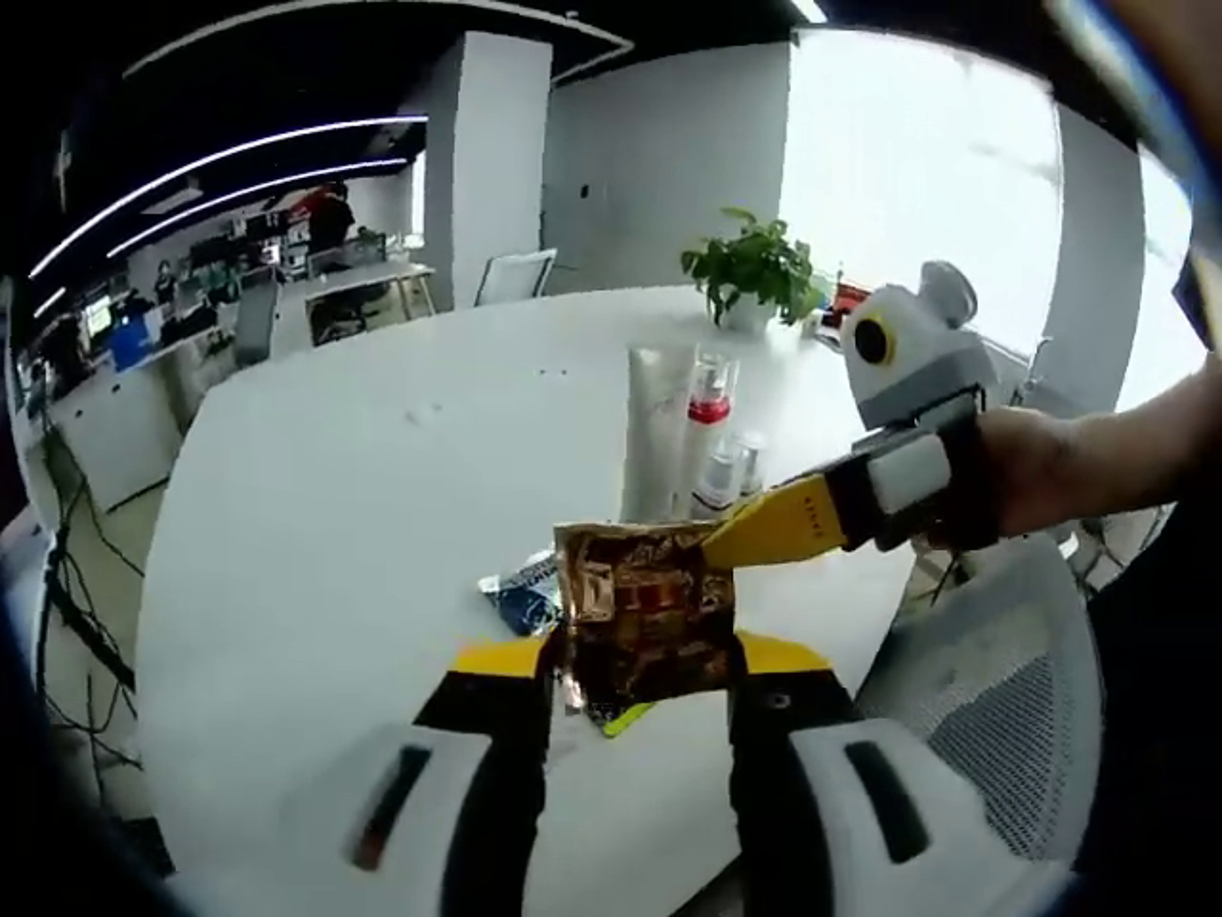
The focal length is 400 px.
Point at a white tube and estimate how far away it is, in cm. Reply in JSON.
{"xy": [659, 371], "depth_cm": 26.4}
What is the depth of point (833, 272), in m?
2.034
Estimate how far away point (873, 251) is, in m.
1.798
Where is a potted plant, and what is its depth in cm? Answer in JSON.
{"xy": [753, 277], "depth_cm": 89.8}
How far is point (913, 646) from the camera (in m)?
0.248
